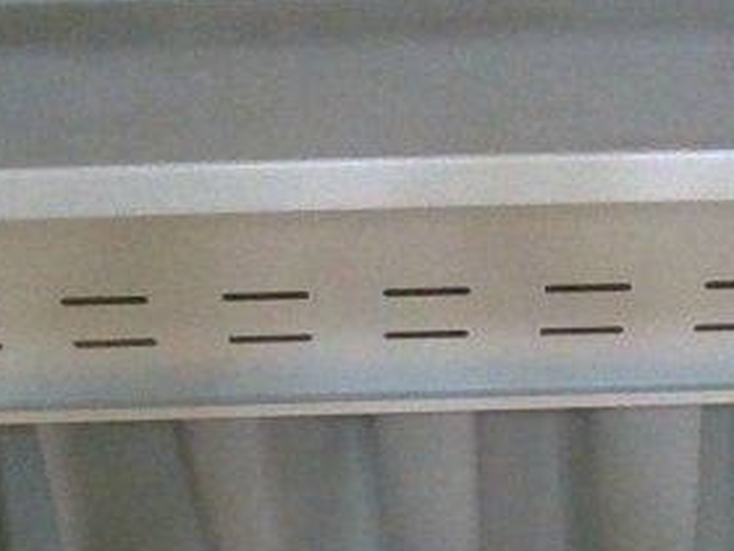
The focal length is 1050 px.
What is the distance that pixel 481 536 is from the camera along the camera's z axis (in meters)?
0.71

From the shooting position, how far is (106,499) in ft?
2.35

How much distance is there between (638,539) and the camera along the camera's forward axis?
27.48 inches

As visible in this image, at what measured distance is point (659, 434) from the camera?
668 mm

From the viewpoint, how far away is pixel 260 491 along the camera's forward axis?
2.227ft

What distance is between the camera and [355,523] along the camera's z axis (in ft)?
2.43

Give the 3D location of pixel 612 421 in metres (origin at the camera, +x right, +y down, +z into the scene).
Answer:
(0.159, 0.095, 0.673)

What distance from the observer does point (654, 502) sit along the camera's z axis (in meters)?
0.69

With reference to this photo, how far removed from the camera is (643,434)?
66.9 cm

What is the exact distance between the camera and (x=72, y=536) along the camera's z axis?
703 millimetres
